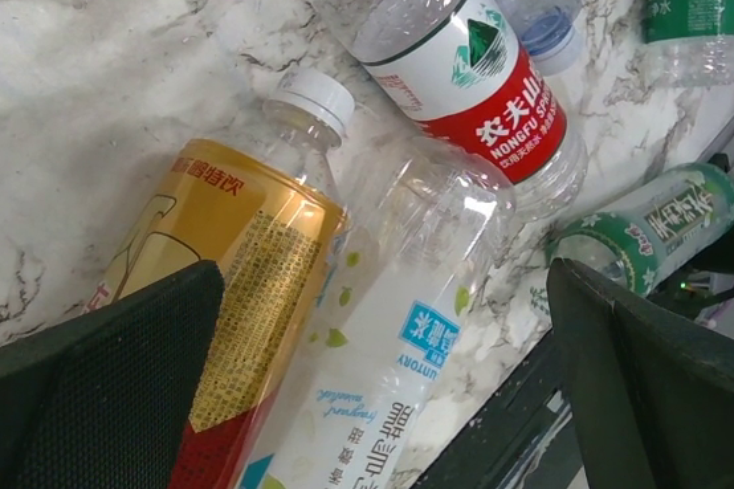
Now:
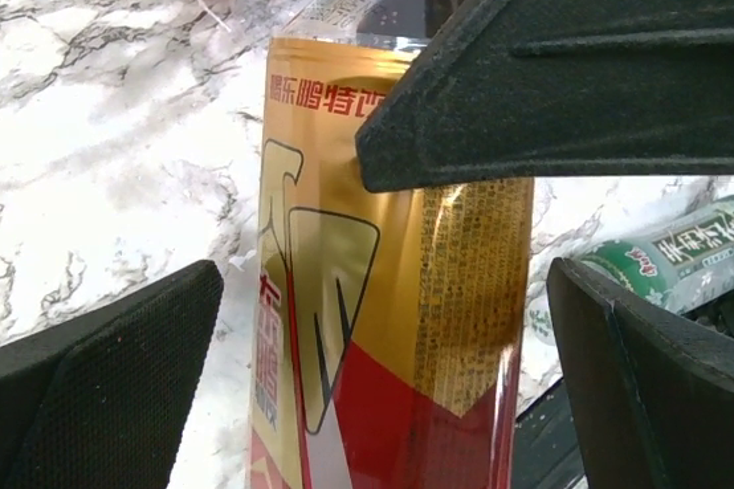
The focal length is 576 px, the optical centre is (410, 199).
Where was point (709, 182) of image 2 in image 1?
[664, 144]
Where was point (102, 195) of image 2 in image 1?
[63, 168]
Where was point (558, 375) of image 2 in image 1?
[537, 341]
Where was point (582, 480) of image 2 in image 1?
[545, 436]
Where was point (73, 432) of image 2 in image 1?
on the gripper
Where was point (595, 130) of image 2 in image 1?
out of view
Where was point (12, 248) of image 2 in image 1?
out of view
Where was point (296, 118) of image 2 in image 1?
moved
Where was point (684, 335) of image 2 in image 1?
on the gripper
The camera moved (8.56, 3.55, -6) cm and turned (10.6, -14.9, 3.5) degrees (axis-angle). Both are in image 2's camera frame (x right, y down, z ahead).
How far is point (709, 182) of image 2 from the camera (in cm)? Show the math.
Match in image 1: (664, 144)
Lens distortion: small
Corrected for the turn = (664, 144) rotated by (-10.6, 14.9, -3.5) degrees = (869, 228)
Shift in x = 869 - 709 = 160 px
Pixels from centre = 869 - 410 = 459 px
Depth = (focal length * move right - pixels from centre * move ahead) / shift = (576 * 8.56 - 459 * (-6)) / 160 = (4930.56 - (-2754)) / 160 = 7684.56 / 160 = 48.0 cm
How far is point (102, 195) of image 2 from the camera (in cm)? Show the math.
Match in image 1: (63, 168)
Lens distortion: small
Corrected for the turn = (63, 168) rotated by (-10.6, 14.9, -3.5) degrees = (243, 288)
Shift in x = 243 - 102 = 141 px
Pixels from centre = 243 - 410 = -167 px
Depth = (focal length * move right - pixels from centre * move ahead) / shift = (576 * 8.56 - (-167) * (-6)) / 141 = (4930.56 - 1002) / 141 = 3928.56 / 141 = 27.9 cm
